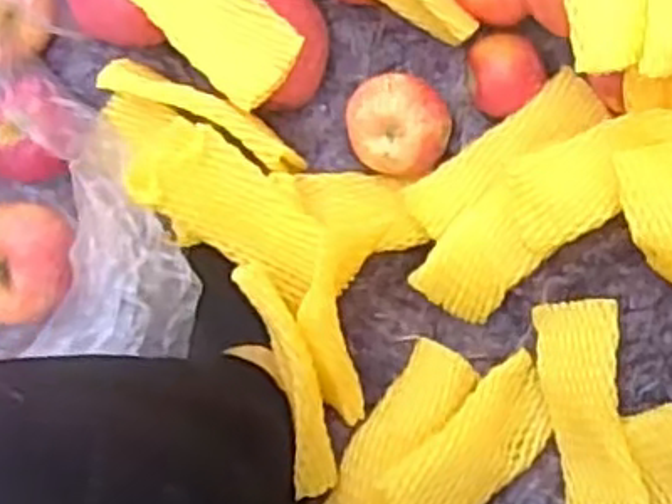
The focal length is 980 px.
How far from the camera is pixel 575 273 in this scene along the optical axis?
663 millimetres

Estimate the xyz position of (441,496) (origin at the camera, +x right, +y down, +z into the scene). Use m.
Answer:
(0.069, 0.156, 0.630)

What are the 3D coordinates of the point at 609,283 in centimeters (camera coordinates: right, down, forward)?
(19.0, 2.2, 65.9)

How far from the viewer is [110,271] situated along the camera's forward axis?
1.990 feet

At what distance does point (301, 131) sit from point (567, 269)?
0.727 ft

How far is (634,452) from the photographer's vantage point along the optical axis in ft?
2.07

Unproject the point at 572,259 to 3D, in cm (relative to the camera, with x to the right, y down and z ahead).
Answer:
(16.4, 0.5, 66.1)

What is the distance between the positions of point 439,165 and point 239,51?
0.15 metres

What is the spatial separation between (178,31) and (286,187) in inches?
5.02

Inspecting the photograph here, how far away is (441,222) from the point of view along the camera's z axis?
26.72 inches

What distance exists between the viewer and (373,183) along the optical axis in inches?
27.79

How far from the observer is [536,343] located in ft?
2.20

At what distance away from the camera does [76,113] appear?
726 mm

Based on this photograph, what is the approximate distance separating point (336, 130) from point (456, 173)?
100 millimetres

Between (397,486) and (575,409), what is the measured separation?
0.434 feet

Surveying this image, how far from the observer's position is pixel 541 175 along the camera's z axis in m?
0.60

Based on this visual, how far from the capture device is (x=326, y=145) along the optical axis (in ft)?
2.36

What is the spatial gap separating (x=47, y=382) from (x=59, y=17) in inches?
15.94
